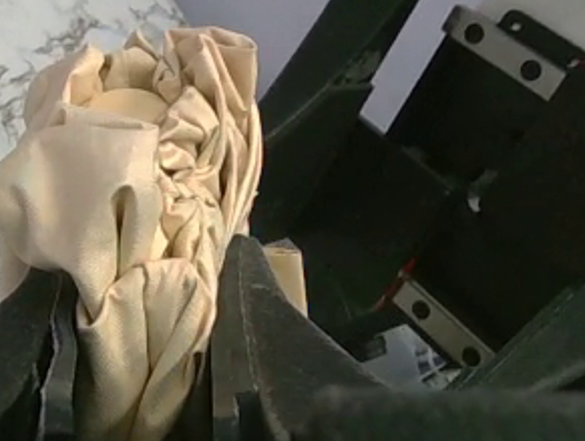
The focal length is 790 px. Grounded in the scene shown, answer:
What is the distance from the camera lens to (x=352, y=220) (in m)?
0.251

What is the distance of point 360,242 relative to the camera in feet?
0.818

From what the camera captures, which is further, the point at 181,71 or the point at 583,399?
the point at 181,71

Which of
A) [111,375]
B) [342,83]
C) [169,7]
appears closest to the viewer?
[111,375]

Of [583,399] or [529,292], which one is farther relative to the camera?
[529,292]

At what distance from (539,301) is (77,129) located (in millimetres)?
163

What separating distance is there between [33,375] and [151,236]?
0.030 m

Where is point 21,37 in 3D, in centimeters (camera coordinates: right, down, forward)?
(-20.3, -13.7, 56.2)

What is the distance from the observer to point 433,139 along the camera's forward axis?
24.4 centimetres

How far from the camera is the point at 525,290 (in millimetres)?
235

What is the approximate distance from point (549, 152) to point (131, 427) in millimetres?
148

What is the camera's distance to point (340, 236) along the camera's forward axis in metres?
0.253

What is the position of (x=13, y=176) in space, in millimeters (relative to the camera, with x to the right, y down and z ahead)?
(-40, -6, 109)

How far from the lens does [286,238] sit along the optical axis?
262 millimetres

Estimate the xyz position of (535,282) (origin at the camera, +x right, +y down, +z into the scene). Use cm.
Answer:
(6.8, 1.7, 23.3)

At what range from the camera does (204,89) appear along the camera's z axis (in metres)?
0.125

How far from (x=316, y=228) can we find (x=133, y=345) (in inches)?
6.17

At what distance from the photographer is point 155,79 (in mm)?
130

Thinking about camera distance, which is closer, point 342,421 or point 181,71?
point 342,421

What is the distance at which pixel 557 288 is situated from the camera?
0.733 ft

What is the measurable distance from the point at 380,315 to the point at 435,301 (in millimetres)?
18

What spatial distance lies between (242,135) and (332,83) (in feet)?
0.307

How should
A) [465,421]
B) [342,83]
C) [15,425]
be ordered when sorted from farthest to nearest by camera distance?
[342,83], [15,425], [465,421]
